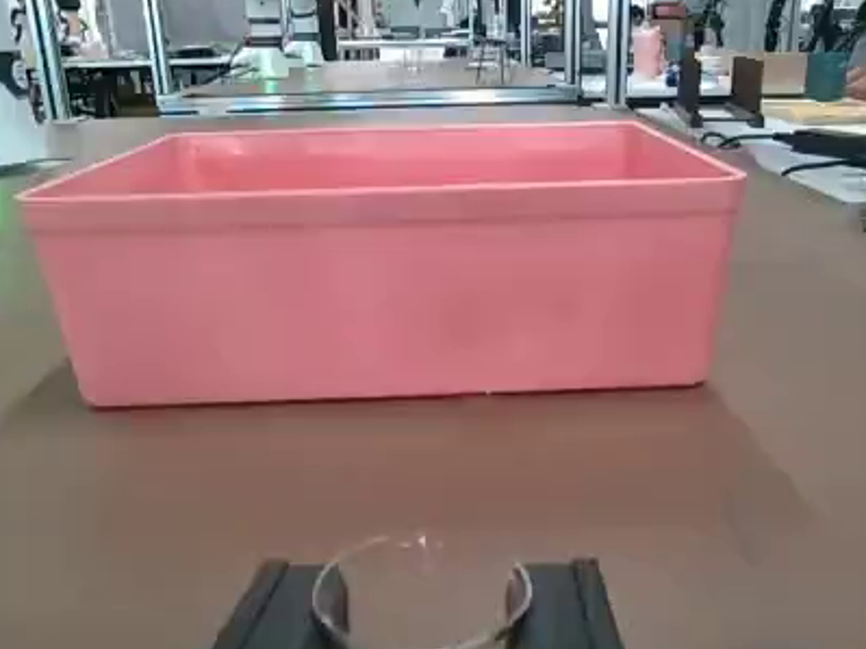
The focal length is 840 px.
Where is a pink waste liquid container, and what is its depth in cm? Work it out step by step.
Position in the image: (268, 263)
Edge pixels: (44, 272), (727, 249)
Size in the image = √((727 − 44)² + (272 − 249)²) = 683 px
True size ≈ 30.1 cm
Distance = focal length × true size ÷ size in the image = 840 × 30.1 ÷ 683 = 37.0 cm
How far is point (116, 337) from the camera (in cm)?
37.7
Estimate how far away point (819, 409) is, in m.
0.38
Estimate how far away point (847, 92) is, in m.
1.72
